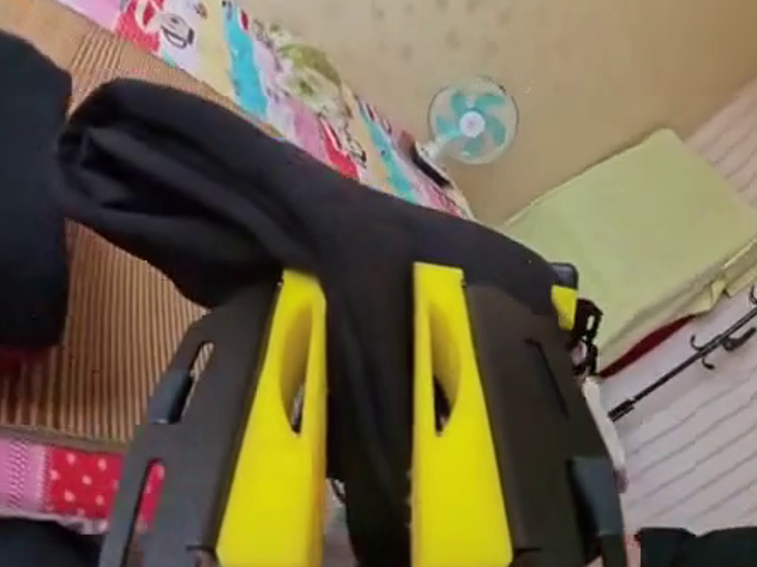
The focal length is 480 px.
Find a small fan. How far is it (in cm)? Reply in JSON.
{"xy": [471, 120], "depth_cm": 200.9}
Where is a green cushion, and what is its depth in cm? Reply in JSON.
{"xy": [641, 235], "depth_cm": 244.2}
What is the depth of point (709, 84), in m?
2.52
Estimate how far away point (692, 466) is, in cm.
219.5
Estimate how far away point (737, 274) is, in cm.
227.3
